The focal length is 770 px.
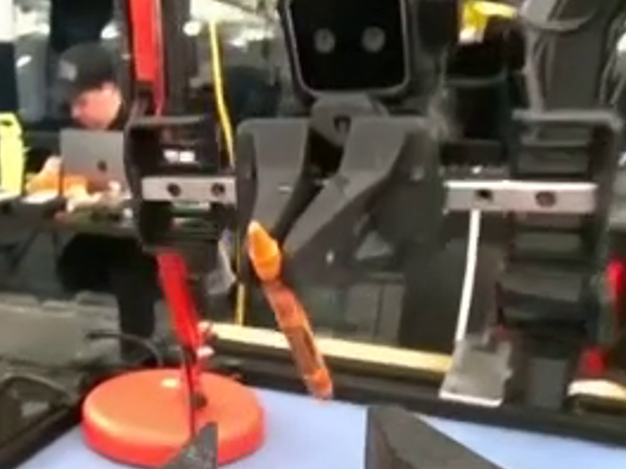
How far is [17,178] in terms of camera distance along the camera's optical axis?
232.9cm

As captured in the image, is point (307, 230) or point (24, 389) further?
point (24, 389)

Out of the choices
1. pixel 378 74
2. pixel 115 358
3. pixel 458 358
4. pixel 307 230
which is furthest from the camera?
pixel 458 358

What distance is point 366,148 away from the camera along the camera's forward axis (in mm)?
268

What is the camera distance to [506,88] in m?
0.400

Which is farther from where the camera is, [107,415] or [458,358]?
[458,358]

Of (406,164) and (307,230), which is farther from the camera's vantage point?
(406,164)

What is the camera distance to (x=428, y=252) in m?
0.278

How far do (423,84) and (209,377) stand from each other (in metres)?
0.415

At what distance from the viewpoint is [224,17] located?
3.784 m

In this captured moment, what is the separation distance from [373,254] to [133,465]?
356mm

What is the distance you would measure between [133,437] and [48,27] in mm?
3386

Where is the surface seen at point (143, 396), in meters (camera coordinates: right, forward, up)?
(-0.139, 0.609, -0.133)

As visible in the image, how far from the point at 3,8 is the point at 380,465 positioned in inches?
146.92

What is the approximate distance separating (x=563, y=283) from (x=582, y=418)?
0.128 meters

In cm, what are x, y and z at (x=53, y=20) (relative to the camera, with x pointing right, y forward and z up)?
(-121.1, 353.6, 99.6)

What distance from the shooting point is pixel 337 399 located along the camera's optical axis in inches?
27.70

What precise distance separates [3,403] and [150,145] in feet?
1.272

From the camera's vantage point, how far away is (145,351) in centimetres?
74.7

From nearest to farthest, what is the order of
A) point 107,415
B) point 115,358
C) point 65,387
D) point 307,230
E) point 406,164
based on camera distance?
1. point 307,230
2. point 406,164
3. point 107,415
4. point 65,387
5. point 115,358

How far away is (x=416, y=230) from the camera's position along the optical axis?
276 millimetres

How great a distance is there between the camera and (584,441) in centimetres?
64.7

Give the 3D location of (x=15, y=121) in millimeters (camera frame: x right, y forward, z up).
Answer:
(-945, 2371, 359)
